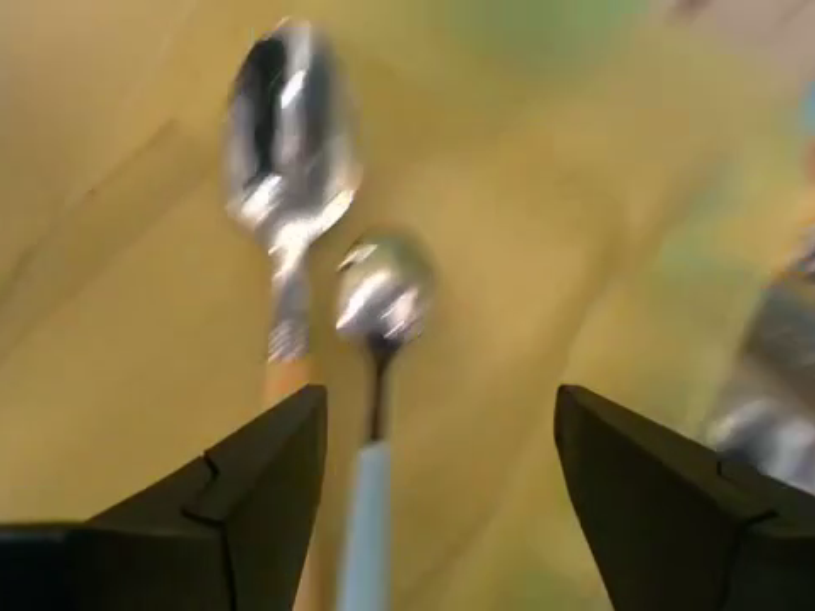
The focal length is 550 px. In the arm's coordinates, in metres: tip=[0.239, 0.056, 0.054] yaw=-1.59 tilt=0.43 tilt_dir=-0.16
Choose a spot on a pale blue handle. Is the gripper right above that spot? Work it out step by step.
Pale blue handle: at (365, 530)
Spot straight below the gripper: (415, 387)
Gap right in the image ≈ -0.016 m
Gap up in the image ≈ -0.042 m
Image right, in the arm's axes = (cos(yaw), sin(yaw)) = (cos(-1.59), sin(-1.59)) = (-0.019, -1.000)
Image up, in the arm's axes = (-sin(yaw), cos(yaw)) = (1.000, -0.019)
Move = gap right × image right + gap up × image up = -0.016 × (-0.019, -1.000) + (-0.042) × (1.000, -0.019) = (-0.042, 0.017) m
Goal = tip + move = (0.239, 0.056) + (-0.042, 0.017) = (0.197, 0.073) m
Distance to move = √((-0.042)² + 0.017²) = 0.045 m
Lined up (within 0.02 m)? 0.045 ≥ 0.02, so no
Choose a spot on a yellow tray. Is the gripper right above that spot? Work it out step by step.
Yellow tray: at (51, 306)
Spot straight below the gripper: (415, 387)
Gap right in the image ≈ -0.116 m
Gap up in the image ≈ 0.027 m
Image right, in the arm's axes = (cos(yaw), sin(yaw)) = (cos(-1.59), sin(-1.59)) = (-0.019, -1.000)
Image up, in the arm's axes = (-sin(yaw), cos(yaw)) = (1.000, -0.019)
Move = gap right × image right + gap up × image up = -0.116 × (-0.019, -1.000) + 0.027 × (1.000, -0.019) = (0.029, 0.115) m
Goal = tip + move = (0.239, 0.056) + (0.029, 0.115) = (0.268, 0.171) m
Distance to move = √(0.029² + 0.115²) = 0.119 m
Lined up (within 0.02 m)? 0.119 ≥ 0.02, so no
